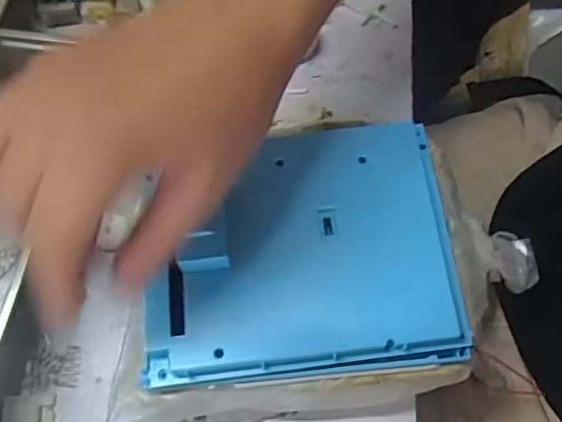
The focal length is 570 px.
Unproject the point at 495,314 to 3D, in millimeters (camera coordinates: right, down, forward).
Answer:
(146, 70, 381)

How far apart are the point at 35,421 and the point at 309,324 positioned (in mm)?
160

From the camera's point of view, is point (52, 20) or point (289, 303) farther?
point (52, 20)

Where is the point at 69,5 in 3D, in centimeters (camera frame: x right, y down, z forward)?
(-15.0, -14.6, 41.4)

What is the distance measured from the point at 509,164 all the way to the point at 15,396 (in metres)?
0.36

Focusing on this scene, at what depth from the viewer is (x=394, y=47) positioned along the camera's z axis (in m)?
0.41

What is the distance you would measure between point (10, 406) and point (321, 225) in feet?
0.63

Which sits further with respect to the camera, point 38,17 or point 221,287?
point 38,17

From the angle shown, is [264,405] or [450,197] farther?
[450,197]

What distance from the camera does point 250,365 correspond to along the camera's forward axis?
273mm

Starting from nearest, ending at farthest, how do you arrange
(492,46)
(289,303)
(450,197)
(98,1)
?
(289,303) < (450,197) < (98,1) < (492,46)

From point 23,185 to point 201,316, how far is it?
0.338 ft

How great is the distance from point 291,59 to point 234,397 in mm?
172

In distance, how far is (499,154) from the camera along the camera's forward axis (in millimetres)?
430

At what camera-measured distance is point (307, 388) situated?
286 mm

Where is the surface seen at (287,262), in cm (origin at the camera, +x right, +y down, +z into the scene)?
(0.3, 2.6, 28.8)

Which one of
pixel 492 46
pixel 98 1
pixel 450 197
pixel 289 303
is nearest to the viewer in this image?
pixel 289 303

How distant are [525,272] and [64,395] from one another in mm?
265

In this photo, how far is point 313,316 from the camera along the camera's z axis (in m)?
0.28

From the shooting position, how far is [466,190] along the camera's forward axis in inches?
16.18

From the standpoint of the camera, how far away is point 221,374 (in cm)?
27.5

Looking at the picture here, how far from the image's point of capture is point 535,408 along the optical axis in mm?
359

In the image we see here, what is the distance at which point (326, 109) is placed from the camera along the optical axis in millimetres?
390
